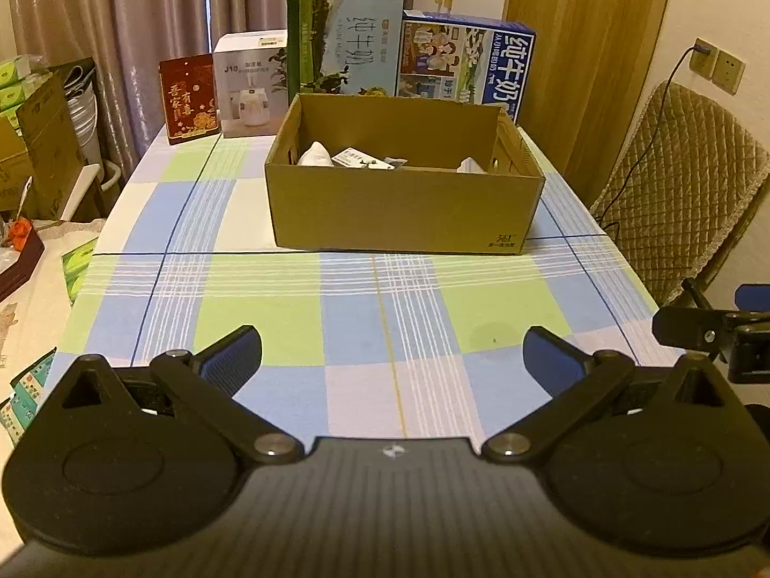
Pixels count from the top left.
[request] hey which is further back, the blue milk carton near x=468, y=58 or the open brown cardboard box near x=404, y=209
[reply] the blue milk carton
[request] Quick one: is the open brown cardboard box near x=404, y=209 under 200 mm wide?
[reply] nope
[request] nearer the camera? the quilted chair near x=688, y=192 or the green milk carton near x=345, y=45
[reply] the green milk carton
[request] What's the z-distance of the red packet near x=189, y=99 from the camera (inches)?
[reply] 25.6 in
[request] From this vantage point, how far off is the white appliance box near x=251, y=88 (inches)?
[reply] 26.1 in
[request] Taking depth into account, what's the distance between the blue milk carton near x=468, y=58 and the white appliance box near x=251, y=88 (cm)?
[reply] 42.1 cm
